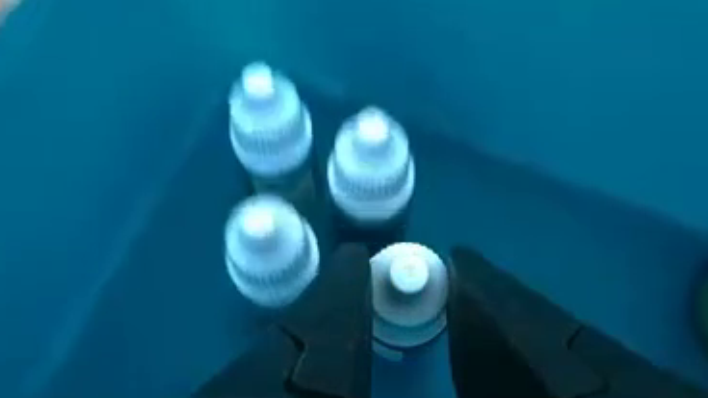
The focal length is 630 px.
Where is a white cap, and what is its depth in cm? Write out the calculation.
Pixel: (270, 235)
Opposite edges: (226, 251), (318, 251)
Apparent span = 318 - 226 = 92 px
True span ≈ 1.7 cm
Depth = focal length × true span / apparent span = 630 × 1.7 / 92 = 11.6 cm
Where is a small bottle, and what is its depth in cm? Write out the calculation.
Pixel: (372, 175)
Opposite edges: (328, 180), (414, 180)
Apparent span = 414 - 328 = 86 px
True span ≈ 1.7 cm
Depth = focal length × true span / apparent span = 630 × 1.7 / 86 = 12.5 cm
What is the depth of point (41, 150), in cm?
12.4
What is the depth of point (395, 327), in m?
0.110
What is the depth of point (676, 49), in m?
0.116
